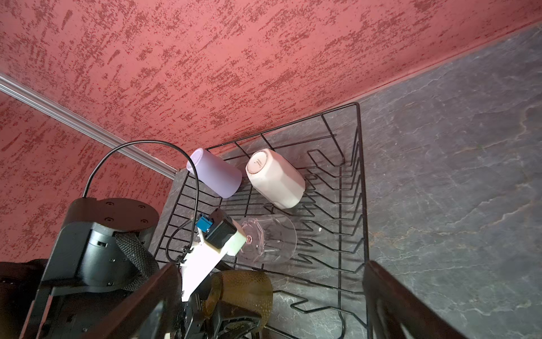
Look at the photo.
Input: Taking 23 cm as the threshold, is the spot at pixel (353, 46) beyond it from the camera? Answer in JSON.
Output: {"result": true}
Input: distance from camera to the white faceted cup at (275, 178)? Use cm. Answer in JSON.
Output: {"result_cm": 33.7}
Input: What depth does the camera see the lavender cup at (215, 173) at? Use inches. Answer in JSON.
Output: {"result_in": 18.7}
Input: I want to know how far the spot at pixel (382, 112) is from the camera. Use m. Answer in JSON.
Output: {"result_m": 0.404}
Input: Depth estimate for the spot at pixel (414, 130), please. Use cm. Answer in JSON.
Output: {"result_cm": 34.9}
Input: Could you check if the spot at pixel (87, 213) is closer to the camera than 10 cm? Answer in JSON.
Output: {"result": false}
